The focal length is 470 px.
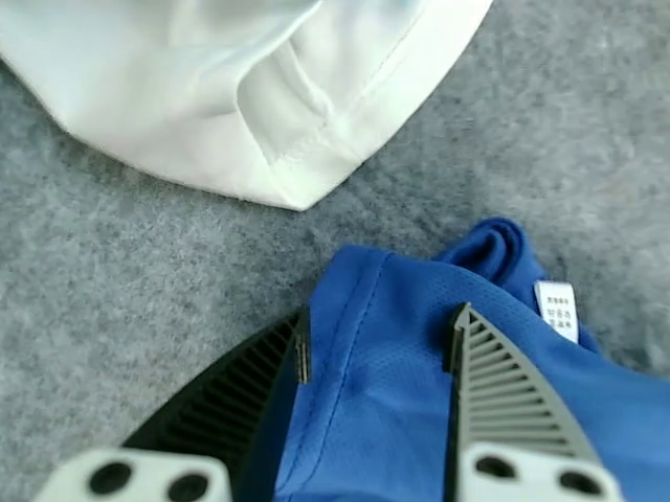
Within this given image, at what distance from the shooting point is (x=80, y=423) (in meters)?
0.15

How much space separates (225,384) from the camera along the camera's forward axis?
98mm

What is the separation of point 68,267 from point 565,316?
0.15m

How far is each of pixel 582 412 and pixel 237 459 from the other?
0.10 meters

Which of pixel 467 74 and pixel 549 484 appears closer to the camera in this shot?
pixel 549 484

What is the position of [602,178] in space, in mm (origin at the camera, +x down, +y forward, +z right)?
(-22, 151, 87)

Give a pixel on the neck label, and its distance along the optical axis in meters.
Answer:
[555,310], 0.145 meters

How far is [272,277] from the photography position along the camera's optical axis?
14.7cm

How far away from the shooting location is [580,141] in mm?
146

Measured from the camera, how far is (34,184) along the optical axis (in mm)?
132

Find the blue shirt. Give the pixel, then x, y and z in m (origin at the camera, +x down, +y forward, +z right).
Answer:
(366, 419), at (0.050, 0.137, 0.012)

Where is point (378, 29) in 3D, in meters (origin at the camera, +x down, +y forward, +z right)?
(-0.059, 0.129, 0.014)

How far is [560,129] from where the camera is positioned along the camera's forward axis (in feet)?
0.47

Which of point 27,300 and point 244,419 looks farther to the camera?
point 27,300

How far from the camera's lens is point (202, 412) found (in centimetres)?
9.1

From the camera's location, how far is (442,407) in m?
0.14

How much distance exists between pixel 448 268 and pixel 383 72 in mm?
58

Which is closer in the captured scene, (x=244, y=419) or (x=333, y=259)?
(x=244, y=419)

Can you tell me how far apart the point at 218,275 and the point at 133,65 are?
0.202ft
